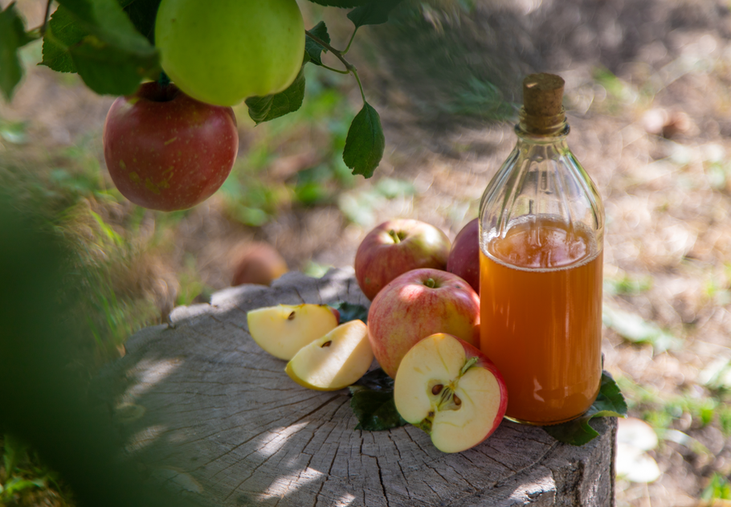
depth order the red apple located at column 168, row 147 vs the apple wedge located at column 450, row 392 - farther = apple wedge
the glass bottle - width (inches) = 3
physical length of the glass bottle (inches) = 9
the cork stopper located at column 543, row 104 z-depth (inches) = 23
